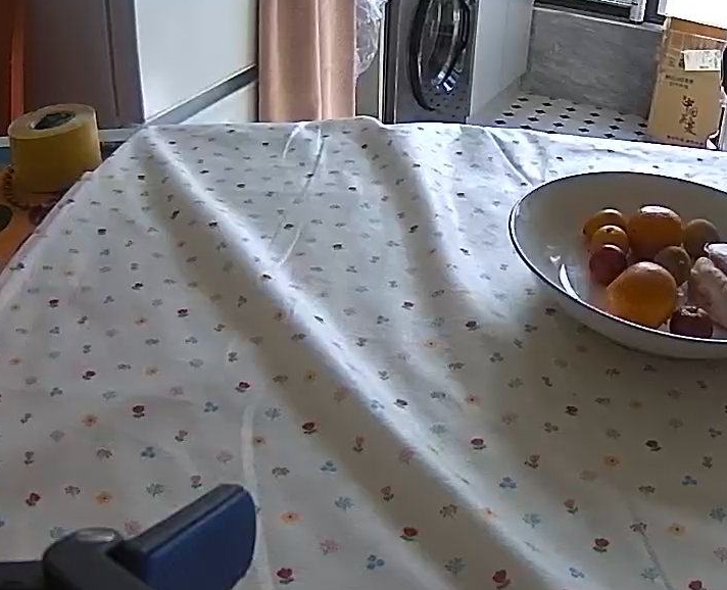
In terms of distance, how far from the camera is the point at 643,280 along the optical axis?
40.5 centimetres

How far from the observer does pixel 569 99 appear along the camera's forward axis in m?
2.933

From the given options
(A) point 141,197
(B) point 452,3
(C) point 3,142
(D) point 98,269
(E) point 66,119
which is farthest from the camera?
(B) point 452,3

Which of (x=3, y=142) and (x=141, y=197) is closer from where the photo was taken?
(x=141, y=197)

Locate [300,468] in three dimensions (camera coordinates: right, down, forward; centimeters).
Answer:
(-3.1, 8.1, 35.2)

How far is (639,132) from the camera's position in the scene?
8.593ft

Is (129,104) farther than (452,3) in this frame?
No

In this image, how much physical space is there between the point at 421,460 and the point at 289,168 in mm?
346

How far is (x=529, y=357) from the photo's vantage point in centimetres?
41.4

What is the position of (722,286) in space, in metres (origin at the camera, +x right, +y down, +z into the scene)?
(0.216, -0.006, 0.425)

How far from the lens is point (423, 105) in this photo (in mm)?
2080

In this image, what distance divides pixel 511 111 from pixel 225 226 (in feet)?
7.867

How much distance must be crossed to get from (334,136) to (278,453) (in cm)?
39.5

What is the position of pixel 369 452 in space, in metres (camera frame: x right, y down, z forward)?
(0.002, 0.074, 0.354)

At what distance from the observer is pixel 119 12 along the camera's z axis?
3.459 ft

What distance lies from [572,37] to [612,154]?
7.962ft

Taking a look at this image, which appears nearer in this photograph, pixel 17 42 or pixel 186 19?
pixel 17 42

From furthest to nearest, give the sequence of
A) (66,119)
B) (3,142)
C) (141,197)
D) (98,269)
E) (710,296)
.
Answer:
(3,142)
(66,119)
(141,197)
(98,269)
(710,296)

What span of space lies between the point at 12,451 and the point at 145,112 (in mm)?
881

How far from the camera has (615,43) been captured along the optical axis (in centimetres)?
275.2

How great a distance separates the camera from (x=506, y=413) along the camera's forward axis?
0.377m

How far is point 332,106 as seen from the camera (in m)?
1.533

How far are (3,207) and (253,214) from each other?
22.9 centimetres
